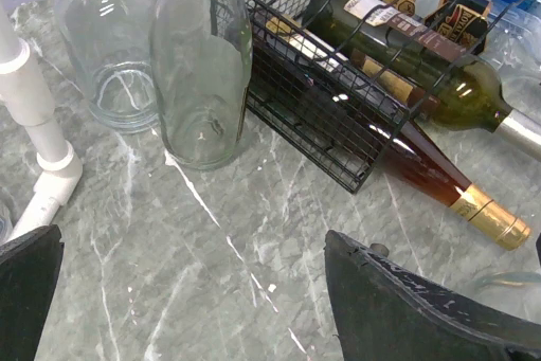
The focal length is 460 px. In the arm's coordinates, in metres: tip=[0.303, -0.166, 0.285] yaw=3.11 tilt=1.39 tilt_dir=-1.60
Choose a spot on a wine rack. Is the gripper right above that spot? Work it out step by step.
Wine rack: pixel (310, 109)
Where the gripper would land: (198, 360)
Error right in the image: about 0.104 m
Error up in the image: about 0.222 m
Image right, in the arm's axes = (cos(yaw), sin(yaw)) = (cos(3.11), sin(3.11)) = (-1.000, 0.032)
Image up, in the arm's axes = (-sin(yaw), cos(yaw)) = (-0.032, -1.000)
Move = error right * image right + error up * image up = 0.104 * (-1.000, 0.032) + 0.222 * (-0.032, -1.000) = (-0.111, -0.219) m
New position = tip + move = (0.303, -0.166) + (-0.111, -0.219) = (0.192, -0.385) m
Distance to move = sqrt((-0.111)^2 + (-0.219)^2) = 0.246 m
Lined up (within 0.02 m)? 0.246 >= 0.02, so no
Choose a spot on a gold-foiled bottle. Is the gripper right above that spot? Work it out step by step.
Gold-foiled bottle: pixel (440, 178)
Where the gripper would land: (198, 360)
Error right in the image: about 0.212 m
Error up in the image: about 0.147 m
Image right, in the arm's axes = (cos(yaw), sin(yaw)) = (cos(3.11), sin(3.11)) = (-1.000, 0.032)
Image up, in the arm's axes = (-sin(yaw), cos(yaw)) = (-0.032, -1.000)
Move = error right * image right + error up * image up = 0.212 * (-1.000, 0.032) + 0.147 * (-0.032, -1.000) = (-0.217, -0.140) m
New position = tip + move = (0.303, -0.166) + (-0.217, -0.140) = (0.086, -0.306) m
Distance to move = sqrt((-0.217)^2 + (-0.140)^2) = 0.258 m
Lined up (within 0.02 m)? 0.258 >= 0.02, so no
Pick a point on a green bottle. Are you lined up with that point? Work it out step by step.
Green bottle: pixel (467, 104)
Where the gripper would land: (198, 360)
Error right in the image: about 0.250 m
Error up in the image: about 0.221 m
Image right, in the arm's axes = (cos(yaw), sin(yaw)) = (cos(3.11), sin(3.11)) = (-1.000, 0.032)
Image up, in the arm's axes = (-sin(yaw), cos(yaw)) = (-0.032, -1.000)
Move = error right * image right + error up * image up = 0.250 * (-1.000, 0.032) + 0.221 * (-0.032, -1.000) = (-0.257, -0.213) m
New position = tip + move = (0.303, -0.166) + (-0.257, -0.213) = (0.046, -0.379) m
Distance to move = sqrt((-0.257)^2 + (-0.213)^2) = 0.334 m
Lined up (within 0.02 m)? 0.334 >= 0.02, so no
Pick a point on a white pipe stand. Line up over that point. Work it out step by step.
White pipe stand: pixel (1, 56)
Where the gripper would land: (198, 360)
Error right in the image: about -0.128 m
Error up in the image: about 0.156 m
Image right, in the arm's axes = (cos(yaw), sin(yaw)) = (cos(3.11), sin(3.11)) = (-1.000, 0.032)
Image up, in the arm's axes = (-sin(yaw), cos(yaw)) = (-0.032, -1.000)
Move = error right * image right + error up * image up = -0.128 * (-1.000, 0.032) + 0.156 * (-0.032, -1.000) = (0.123, -0.160) m
New position = tip + move = (0.303, -0.166) + (0.123, -0.160) = (0.426, -0.326) m
Distance to move = sqrt(0.123^2 + (-0.160)^2) = 0.202 m
Lined up before the move (within 0.02 m)? 0.202 >= 0.02, so no
